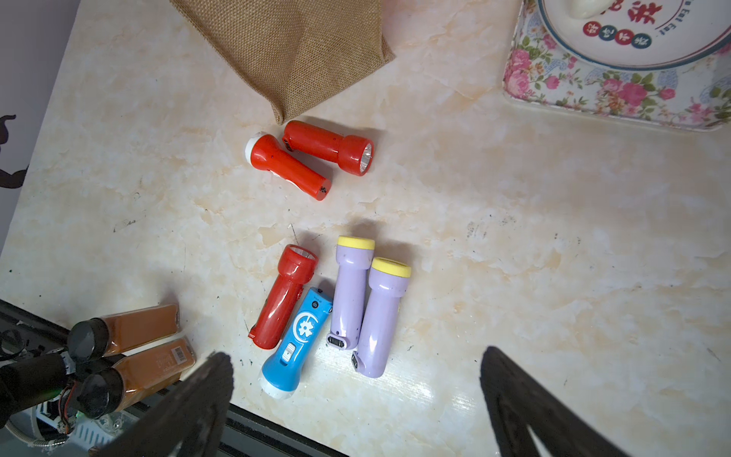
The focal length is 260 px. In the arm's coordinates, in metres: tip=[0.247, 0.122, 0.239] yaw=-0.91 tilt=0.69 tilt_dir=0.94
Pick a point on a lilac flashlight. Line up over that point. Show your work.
Lilac flashlight: at (389, 277)
Going straight down, the gripper lands at: (397, 304)
Offset right in the image: about -0.007 m
Offset up in the image: about 0.028 m
Image right, in the arm's axes = (cos(yaw), sin(yaw)) = (cos(-0.91), sin(-0.91)) = (0.614, -0.790)
Image up, in the arm's axes = (-sin(yaw), cos(yaw)) = (0.790, 0.614)
Move = offset right * image right + offset up * image up = -0.007 * (0.614, -0.790) + 0.028 * (0.790, 0.614) = (0.018, 0.023) m
Target = tip + move = (0.247, 0.122) + (0.018, 0.023) = (0.265, 0.145) m
Distance to move = sqrt(0.018^2 + 0.023^2) = 0.029 m
Already lined up (within 0.02 m)? 0.029 >= 0.02, so no
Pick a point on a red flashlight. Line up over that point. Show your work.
Red flashlight: at (298, 261)
Going straight down, the gripper lands at: (397, 304)
Offset right in the image: about -0.116 m
Offset up in the image: about 0.045 m
Image right, in the arm's axes = (cos(yaw), sin(yaw)) = (cos(-0.91), sin(-0.91)) = (0.614, -0.790)
Image up, in the arm's axes = (-sin(yaw), cos(yaw)) = (0.790, 0.614)
Move = offset right * image right + offset up * image up = -0.116 * (0.614, -0.790) + 0.045 * (0.790, 0.614) = (-0.036, 0.119) m
Target = tip + move = (0.247, 0.122) + (-0.036, 0.119) = (0.211, 0.241) m
Distance to move = sqrt((-0.036)^2 + 0.119^2) = 0.124 m
Already lined up (within 0.02 m)? 0.124 >= 0.02, so no
